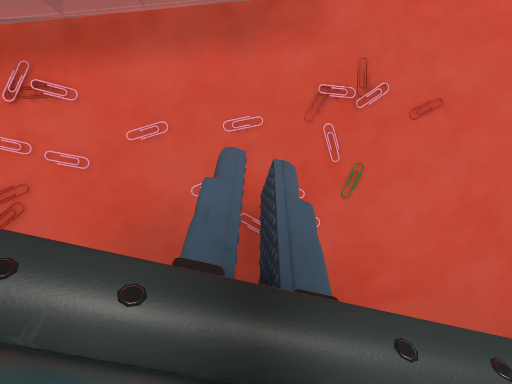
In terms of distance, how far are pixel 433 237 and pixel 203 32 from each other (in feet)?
0.723

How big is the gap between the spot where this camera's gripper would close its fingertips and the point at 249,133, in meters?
0.089

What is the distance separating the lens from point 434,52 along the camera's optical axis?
9.73 inches

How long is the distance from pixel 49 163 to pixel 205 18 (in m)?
0.139

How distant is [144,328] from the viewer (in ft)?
0.174

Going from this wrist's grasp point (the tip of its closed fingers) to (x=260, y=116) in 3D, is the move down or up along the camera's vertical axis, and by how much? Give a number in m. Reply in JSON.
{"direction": "up", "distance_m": 0.043}

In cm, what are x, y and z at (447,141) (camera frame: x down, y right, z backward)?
(-3.7, 14.1, -25.3)

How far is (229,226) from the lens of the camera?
0.101 meters

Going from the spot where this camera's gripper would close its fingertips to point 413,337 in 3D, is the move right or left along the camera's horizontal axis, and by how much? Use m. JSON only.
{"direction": "right", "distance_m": 0.032}

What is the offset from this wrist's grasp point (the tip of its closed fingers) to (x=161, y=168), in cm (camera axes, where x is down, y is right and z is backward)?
(-0.7, -6.2, -7.8)

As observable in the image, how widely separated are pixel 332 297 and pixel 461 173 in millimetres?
221

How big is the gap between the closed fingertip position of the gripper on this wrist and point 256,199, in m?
0.088

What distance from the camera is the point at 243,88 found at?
233 mm

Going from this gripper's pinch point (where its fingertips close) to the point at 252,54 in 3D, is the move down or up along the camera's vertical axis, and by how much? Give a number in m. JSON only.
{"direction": "up", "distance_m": 0.085}

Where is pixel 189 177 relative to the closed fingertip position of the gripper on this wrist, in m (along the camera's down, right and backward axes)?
(-0.002, -0.044, -0.080)

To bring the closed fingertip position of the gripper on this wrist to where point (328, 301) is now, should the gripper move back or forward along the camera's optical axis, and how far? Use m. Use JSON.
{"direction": "back", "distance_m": 0.084}

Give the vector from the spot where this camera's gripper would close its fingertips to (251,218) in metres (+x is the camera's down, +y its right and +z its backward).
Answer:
(0.027, -0.002, -0.087)

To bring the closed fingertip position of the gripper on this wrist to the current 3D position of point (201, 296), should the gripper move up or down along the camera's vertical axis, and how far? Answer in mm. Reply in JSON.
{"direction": "down", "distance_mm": 27}

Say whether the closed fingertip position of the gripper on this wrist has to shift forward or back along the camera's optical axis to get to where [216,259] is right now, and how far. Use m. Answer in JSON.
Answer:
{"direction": "back", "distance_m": 0.066}

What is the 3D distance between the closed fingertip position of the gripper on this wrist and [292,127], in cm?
9.7
